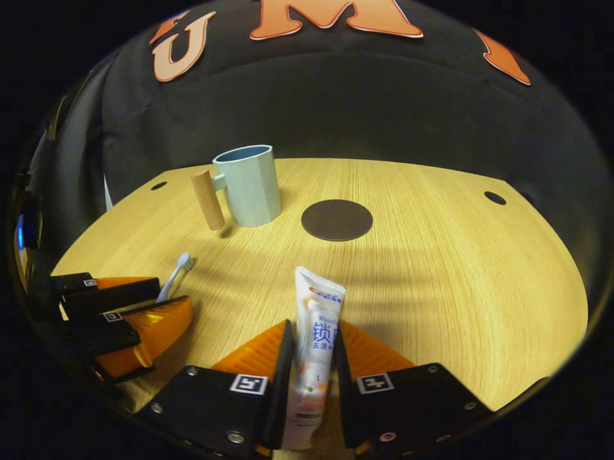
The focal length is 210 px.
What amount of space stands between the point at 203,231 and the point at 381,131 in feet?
1.269

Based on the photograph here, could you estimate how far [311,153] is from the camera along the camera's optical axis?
0.432 m

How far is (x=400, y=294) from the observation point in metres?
0.151

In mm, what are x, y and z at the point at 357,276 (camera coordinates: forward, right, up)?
(172, 45, -46)

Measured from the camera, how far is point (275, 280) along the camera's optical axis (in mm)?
178

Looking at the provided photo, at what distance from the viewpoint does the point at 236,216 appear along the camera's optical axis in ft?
0.780

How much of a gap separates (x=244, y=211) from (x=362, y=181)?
0.201 m

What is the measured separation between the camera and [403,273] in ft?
0.550

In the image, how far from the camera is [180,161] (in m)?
0.509

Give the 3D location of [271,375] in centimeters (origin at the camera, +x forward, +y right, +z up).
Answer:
(7.2, -1.7, -7.8)

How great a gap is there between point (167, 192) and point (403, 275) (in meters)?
0.491

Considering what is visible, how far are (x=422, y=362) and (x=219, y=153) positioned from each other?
0.610m

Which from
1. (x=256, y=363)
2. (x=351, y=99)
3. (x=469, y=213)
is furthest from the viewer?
(x=351, y=99)

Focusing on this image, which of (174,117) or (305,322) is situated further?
(174,117)

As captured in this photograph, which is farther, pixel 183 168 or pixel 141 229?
pixel 183 168

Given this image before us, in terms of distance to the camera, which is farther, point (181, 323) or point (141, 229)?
point (141, 229)

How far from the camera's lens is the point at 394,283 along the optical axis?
0.527ft

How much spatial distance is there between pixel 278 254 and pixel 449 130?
0.427 meters

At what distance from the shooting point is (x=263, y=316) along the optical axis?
5.84 inches

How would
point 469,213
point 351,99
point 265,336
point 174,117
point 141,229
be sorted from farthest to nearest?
point 174,117, point 351,99, point 141,229, point 469,213, point 265,336

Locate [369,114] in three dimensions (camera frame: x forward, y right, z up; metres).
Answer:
(0.334, 0.123, 0.263)

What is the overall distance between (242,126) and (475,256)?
526 mm

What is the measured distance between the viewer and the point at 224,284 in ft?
0.581
